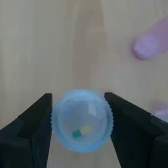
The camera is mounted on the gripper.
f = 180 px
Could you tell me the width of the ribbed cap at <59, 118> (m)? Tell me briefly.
In reality, the ribbed cap at <59, 118> is 0.031 m wide.
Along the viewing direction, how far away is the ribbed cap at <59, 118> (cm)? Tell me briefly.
The ribbed cap at <59, 118> lies at roughly 8.9 cm from the camera.
